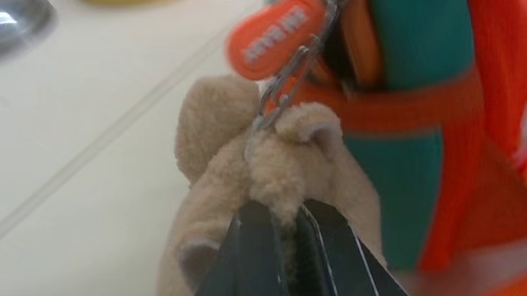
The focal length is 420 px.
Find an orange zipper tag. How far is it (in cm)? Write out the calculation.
Pixel: (266, 40)
Endpoints: (233, 65), (325, 3)
Size in the image = sqrt((325 - 233)^2 + (65 - 3)^2) = 111 px
Actual size ≈ 2.7 cm
Depth = focal length * actual size / size in the image = 420 * 2.7 / 111 = 10.2 cm
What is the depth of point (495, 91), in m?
0.13
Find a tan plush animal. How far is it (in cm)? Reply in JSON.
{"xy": [296, 162], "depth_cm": 9.6}
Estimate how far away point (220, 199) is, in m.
0.10
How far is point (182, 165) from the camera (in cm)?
13.7
